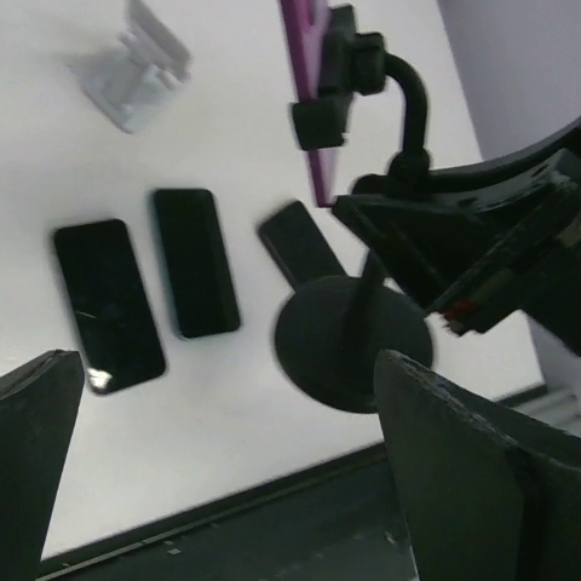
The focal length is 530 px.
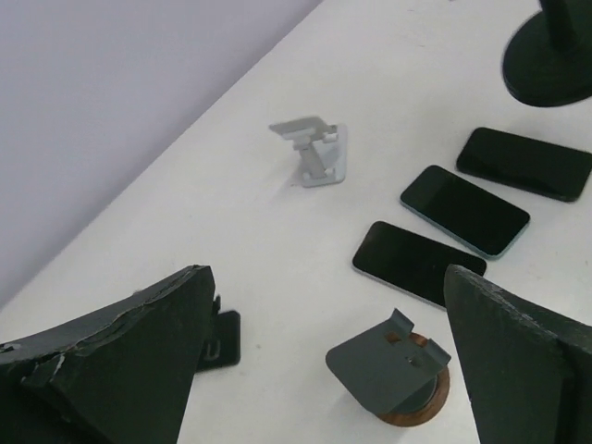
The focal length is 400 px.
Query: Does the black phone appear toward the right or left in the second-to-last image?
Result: Left.
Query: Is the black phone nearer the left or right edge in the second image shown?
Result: Right.
